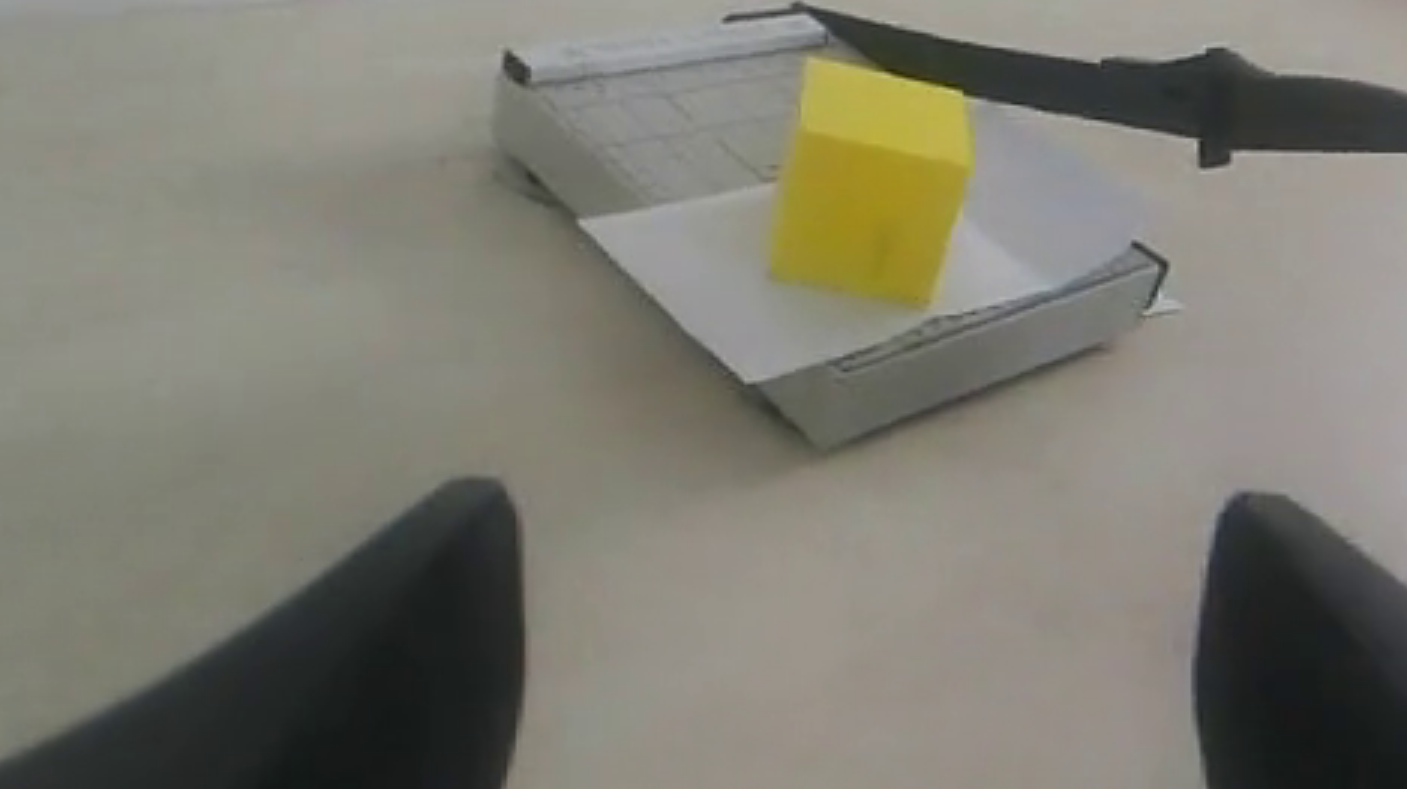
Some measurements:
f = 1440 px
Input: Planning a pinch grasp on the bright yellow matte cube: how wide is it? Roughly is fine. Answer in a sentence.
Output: To grasp the bright yellow matte cube, the gripper must open about 6 centimeters.
